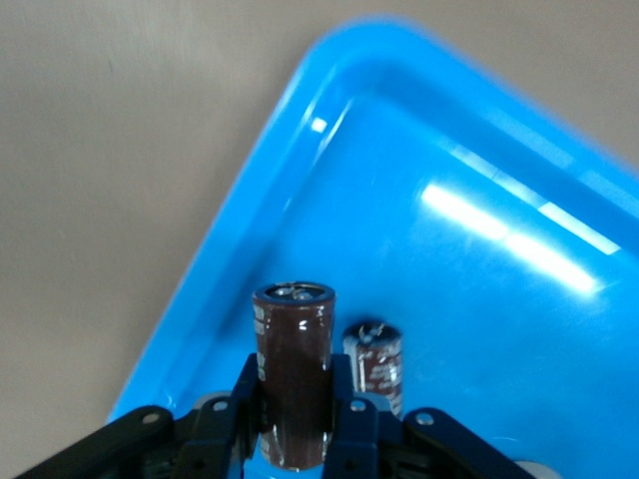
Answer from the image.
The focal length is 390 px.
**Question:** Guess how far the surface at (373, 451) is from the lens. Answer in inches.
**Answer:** 3.5in

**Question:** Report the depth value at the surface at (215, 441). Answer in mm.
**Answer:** 93mm

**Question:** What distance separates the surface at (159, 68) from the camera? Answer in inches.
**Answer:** 7.3in

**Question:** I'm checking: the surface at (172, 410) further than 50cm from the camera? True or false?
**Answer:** false

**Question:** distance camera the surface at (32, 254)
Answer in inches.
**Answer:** 8.1in

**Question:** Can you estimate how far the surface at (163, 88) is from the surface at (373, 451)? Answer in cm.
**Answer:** 18.3cm

